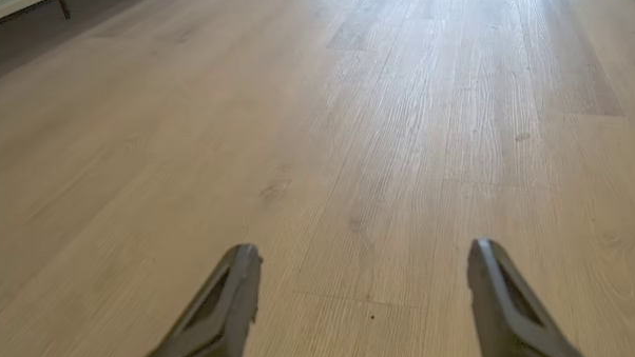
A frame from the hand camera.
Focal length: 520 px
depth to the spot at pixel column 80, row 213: 92.1 centimetres
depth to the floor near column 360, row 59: 142.1 centimetres
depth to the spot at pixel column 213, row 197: 93.1 centimetres
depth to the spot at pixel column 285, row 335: 66.9 centimetres
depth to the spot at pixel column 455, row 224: 82.3 centimetres
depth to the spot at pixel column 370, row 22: 168.0 centimetres
